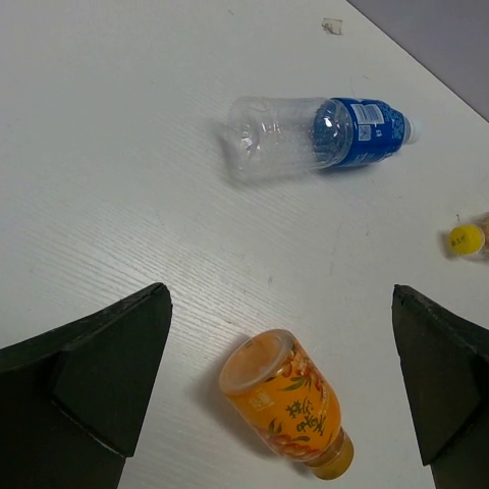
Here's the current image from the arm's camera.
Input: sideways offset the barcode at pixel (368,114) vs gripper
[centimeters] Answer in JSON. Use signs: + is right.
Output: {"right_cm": 7.1}
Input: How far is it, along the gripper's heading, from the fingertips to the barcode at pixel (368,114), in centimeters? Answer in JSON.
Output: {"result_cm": 24.1}
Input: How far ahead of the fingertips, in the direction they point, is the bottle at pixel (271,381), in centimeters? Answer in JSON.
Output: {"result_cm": 1.4}
